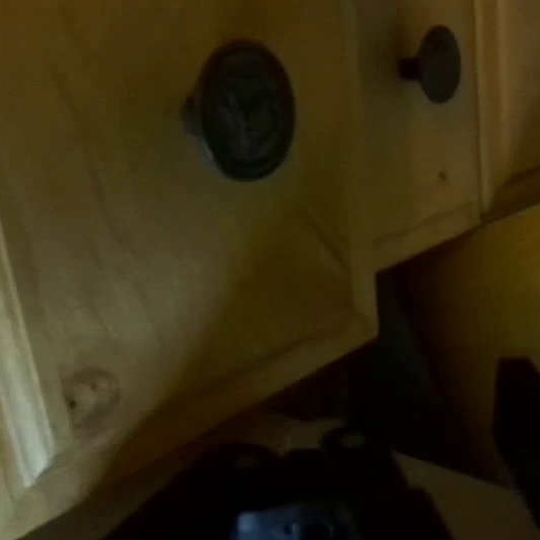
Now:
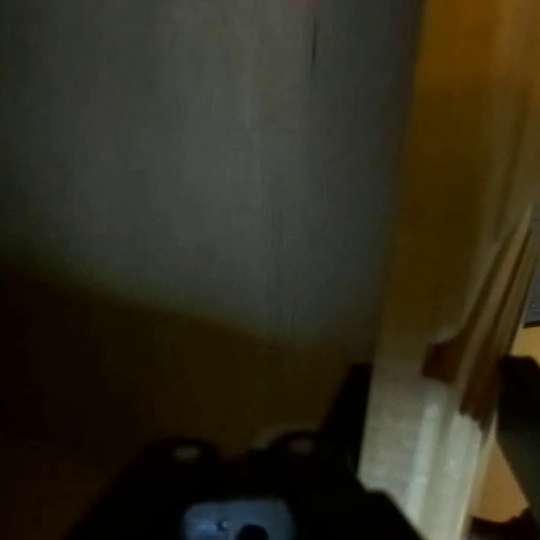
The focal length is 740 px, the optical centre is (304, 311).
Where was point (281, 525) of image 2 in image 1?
on the gripper
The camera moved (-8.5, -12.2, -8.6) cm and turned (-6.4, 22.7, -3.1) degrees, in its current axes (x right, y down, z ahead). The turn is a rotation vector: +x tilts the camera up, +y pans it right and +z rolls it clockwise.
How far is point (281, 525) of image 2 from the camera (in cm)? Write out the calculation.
Same point in image 1: it moves with the camera, so can't triangulate
Estimated depth ≈ 11.9 cm
